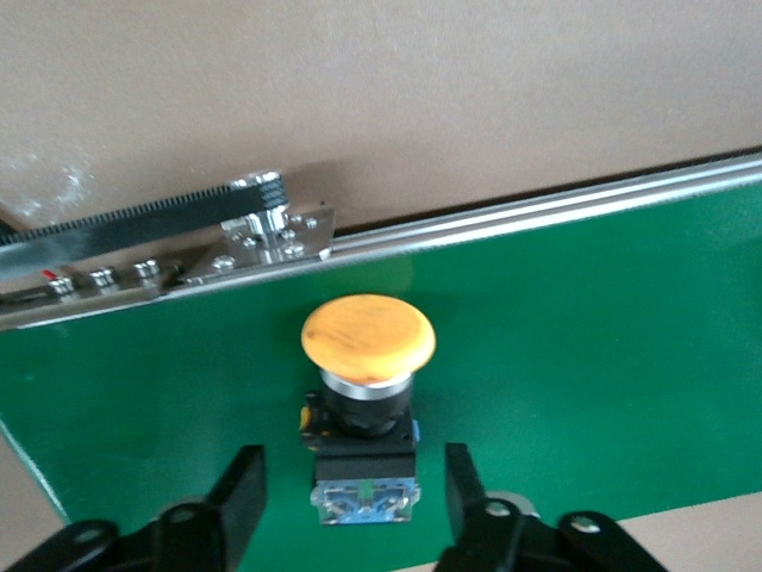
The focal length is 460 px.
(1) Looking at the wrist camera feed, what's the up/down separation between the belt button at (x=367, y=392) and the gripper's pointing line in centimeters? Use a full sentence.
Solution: From the hand camera's perspective, the belt button at (x=367, y=392) is offset from the gripper centerline by 3.3 centimeters up.
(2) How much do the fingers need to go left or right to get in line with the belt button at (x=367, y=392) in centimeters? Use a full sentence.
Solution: The off-center distance of the belt button at (x=367, y=392) from the gripper centerline is 0.5 centimeters right.
